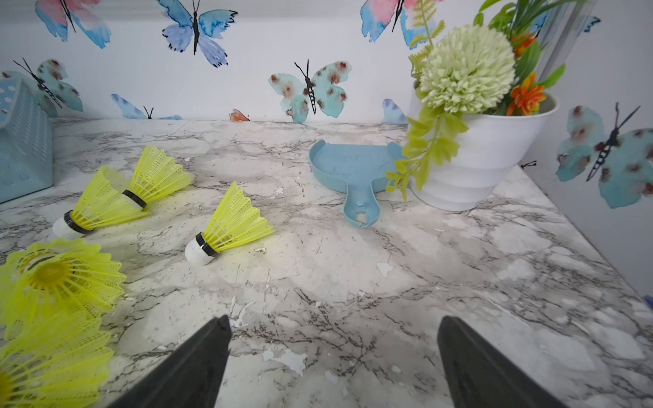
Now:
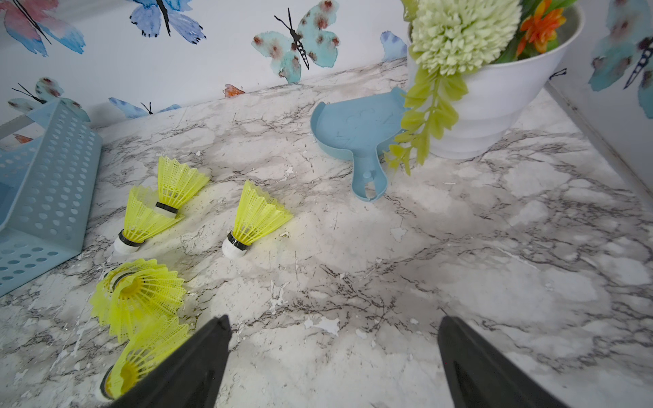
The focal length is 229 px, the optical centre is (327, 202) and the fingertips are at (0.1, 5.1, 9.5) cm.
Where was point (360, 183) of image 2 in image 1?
[352, 210]
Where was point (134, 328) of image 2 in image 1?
[33, 327]
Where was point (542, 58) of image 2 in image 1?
[530, 118]
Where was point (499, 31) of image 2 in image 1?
[498, 82]
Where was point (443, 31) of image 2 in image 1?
[451, 72]
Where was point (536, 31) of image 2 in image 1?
[523, 99]
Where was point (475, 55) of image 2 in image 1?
[477, 97]
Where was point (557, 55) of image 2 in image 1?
[541, 121]
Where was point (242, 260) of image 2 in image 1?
[204, 269]
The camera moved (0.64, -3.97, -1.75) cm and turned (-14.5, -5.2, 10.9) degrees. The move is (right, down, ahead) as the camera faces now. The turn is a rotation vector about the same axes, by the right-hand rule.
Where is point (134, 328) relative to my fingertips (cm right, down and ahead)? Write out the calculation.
Same point in image 1: (33, 327)
Lens distortion: small
With the camera's turn undone = (33, 327) rotated by (14.5, 5.2, -10.9) degrees = (127, 292)
Shift in y = 292 - 328 = -36 px
Pixels from centre = 292 - 202 = 90 px
Depth = (focal length * move down - pixels from centre * move ahead) / shift = (229 * (-3.97) - 90 * (-1.75)) / (-36) = (-909.13 - (-157.5)) / (-36) = -751.63 / (-36) = 20.9 cm
Right of the camera ~ -17.7 cm
Down from the camera ~ 10.8 cm
Offset = (right, down, depth) - fingertips = (-17.7, 10.8, 20.9) - (0.1, 5.1, 9.5) = (-17.8, 5.7, 11.4) cm
Between the fingers? no
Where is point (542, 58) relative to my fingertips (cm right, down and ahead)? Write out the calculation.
Same point in image 1: (530, 118)
Lens distortion: small
With the camera's turn undone = (530, 118) rotated by (14.5, 5.2, -10.9) degrees = (581, -23)
Shift in y = -23 - 58 = -81 px
Pixels from centre = -23 - 202 = -225 px
Depth = (focal length * move down - pixels from centre * move ahead) / shift = (229 * (-3.97) - (-225) * (-1.75)) / (-81) = (-909.13 - 393.75) / (-81) = -1302.88 / (-81) = 16.1 cm
Right of the camera ~ 15.2 cm
Down from the camera ~ -9.5 cm
Offset = (right, down, depth) - fingertips = (15.2, -9.5, 16.1) - (0.1, 5.1, 9.5) = (15.1, -14.6, 6.6) cm
Between the fingers? no
